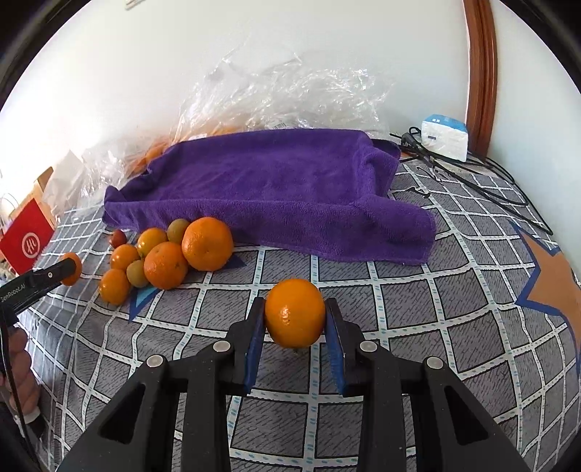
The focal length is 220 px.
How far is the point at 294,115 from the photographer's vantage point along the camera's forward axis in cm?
33.4

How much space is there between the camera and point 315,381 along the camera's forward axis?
10.7cm

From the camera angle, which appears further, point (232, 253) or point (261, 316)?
point (232, 253)

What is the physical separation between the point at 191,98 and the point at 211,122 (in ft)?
0.260

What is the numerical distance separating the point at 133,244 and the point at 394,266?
26.6 centimetres

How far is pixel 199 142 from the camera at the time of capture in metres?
0.342

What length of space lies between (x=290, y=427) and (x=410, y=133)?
1.535ft

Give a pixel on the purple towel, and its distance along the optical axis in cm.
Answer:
(269, 189), 24.1 cm

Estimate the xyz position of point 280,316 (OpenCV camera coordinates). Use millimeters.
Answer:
(-6, 30, 96)

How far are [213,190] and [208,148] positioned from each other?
139mm

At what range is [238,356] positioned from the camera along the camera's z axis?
6.9 centimetres

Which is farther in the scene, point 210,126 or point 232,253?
point 210,126

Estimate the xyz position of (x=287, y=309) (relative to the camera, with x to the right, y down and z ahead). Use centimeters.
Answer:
(-0.3, 2.7, 9.6)

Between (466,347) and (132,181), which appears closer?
(466,347)

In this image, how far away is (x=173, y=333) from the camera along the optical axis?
13.2 centimetres

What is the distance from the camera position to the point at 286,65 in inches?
13.35

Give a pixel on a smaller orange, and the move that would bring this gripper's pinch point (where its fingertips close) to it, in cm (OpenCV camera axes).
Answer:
(295, 312), offset (-0.1, -0.8, -3.4)

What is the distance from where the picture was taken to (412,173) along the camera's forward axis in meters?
0.244

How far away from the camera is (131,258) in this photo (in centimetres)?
16.6
